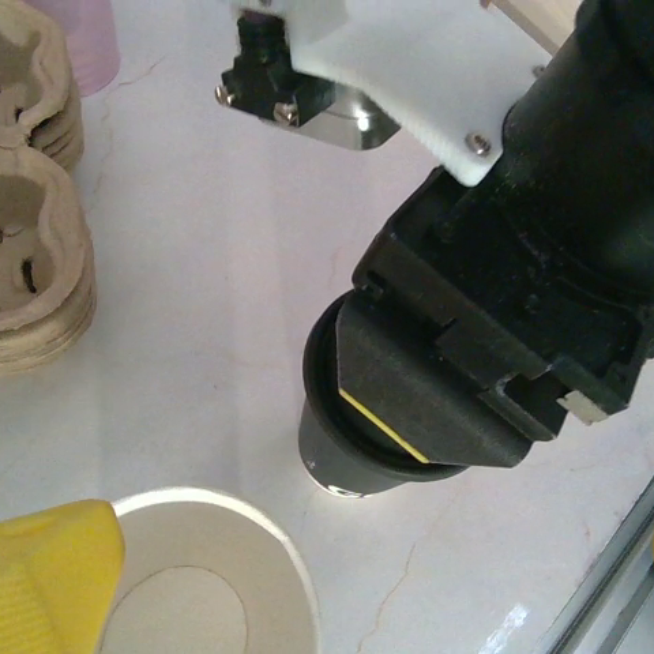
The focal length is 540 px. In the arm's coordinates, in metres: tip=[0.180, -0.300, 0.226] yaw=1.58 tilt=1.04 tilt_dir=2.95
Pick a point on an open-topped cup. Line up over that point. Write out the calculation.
Open-topped cup: at (214, 572)
Going straight down, the gripper lands at: (296, 584)
Offset right in the image: about -0.023 m
Offset up in the image: about 0.014 m
Image right, in the arm's axes = (cos(yaw), sin(yaw)) = (cos(1.58), sin(1.58)) = (-0.009, 1.000)
Image up, in the arm's axes = (-sin(yaw), cos(yaw)) = (-1.000, -0.009)
Move = offset right * image right + offset up * image up = -0.023 * (-0.009, 1.000) + 0.014 * (-1.000, -0.009) = (-0.014, -0.023) m
Target = tip + move = (0.180, -0.300) + (-0.014, -0.023) = (0.166, -0.323) m
Length of the move = sqrt((-0.014)^2 + (-0.023)^2) = 0.027 m
Lined up before moving (within 0.02 m)? 0.027 >= 0.02, so no
